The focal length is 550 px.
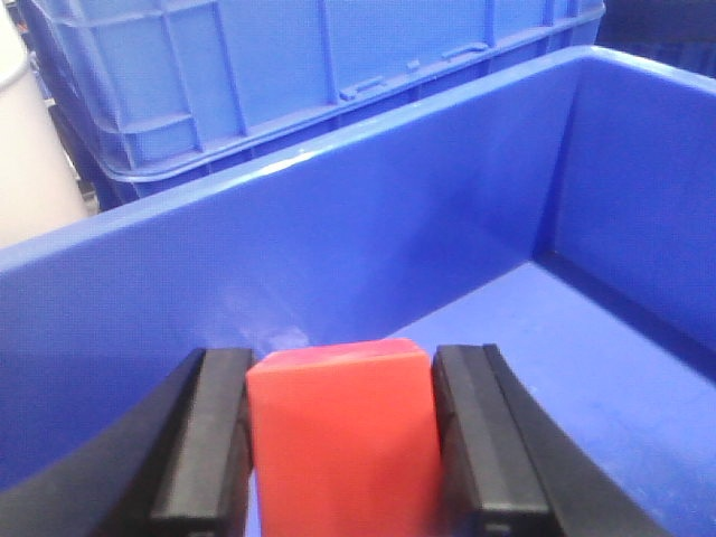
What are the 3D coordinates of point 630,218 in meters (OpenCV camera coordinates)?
(0.203, -0.018, 0.395)

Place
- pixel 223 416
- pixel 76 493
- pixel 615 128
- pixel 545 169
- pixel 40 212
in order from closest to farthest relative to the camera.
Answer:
1. pixel 76 493
2. pixel 223 416
3. pixel 40 212
4. pixel 615 128
5. pixel 545 169

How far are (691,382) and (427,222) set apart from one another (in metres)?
0.203

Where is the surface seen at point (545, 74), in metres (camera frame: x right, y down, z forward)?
(0.141, -0.120, 0.391)

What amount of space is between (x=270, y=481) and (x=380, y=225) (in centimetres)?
29.2

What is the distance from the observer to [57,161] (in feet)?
1.070

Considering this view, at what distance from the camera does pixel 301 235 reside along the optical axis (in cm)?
34.7

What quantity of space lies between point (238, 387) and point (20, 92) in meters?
0.265

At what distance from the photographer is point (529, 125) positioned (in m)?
0.412

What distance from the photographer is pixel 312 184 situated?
33.3 centimetres

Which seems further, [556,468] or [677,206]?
[677,206]

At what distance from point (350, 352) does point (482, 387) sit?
2.4 centimetres

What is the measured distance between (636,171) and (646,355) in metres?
0.128

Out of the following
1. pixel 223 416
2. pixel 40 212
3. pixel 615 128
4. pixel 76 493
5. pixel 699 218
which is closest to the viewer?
pixel 76 493

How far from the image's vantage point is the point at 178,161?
356mm

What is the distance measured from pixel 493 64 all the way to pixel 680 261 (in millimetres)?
210

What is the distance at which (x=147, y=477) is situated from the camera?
71 millimetres

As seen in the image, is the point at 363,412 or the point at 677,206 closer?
the point at 363,412

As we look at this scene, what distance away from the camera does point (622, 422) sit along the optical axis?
0.354m

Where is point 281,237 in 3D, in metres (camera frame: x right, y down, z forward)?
(-0.039, -0.004, 0.339)

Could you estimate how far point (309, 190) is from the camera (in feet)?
1.096

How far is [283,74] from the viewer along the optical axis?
0.373 meters

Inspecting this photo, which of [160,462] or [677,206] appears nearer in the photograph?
[160,462]
